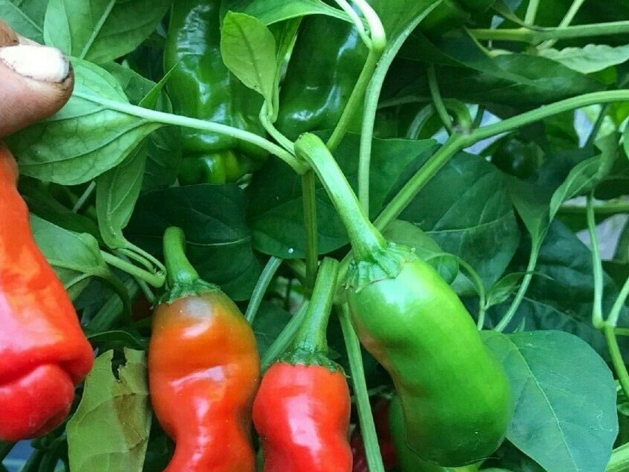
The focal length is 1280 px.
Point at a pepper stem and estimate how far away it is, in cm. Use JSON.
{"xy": [340, 197], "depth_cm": 22.8}
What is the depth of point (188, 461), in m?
0.244
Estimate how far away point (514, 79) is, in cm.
28.2
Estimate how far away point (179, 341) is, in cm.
24.6
